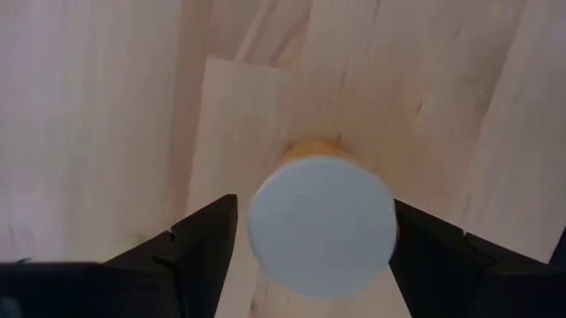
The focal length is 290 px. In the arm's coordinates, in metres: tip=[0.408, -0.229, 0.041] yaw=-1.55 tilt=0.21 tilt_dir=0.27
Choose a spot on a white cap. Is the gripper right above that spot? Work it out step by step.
White cap: pixel (319, 224)
Where the gripper would land: (311, 211)
Offset right in the image: about 0.001 m
Offset up in the image: about 0.004 m
Image right, in the arm's axes = (cos(yaw), sin(yaw)) = (cos(-1.55), sin(-1.55)) = (0.021, -1.000)
Image up, in the arm's axes = (-sin(yaw), cos(yaw)) = (1.000, 0.021)
Move = offset right * image right + offset up * image up = 0.001 * (0.021, -1.000) + 0.004 * (1.000, 0.021) = (0.004, -0.001) m
Target = tip + move = (0.408, -0.229) + (0.004, -0.001) = (0.412, -0.230) m
Distance to move = sqrt(0.004^2 + (-0.001)^2) = 0.004 m
Lined up (within 0.02 m)? 0.004 < 0.02, so yes
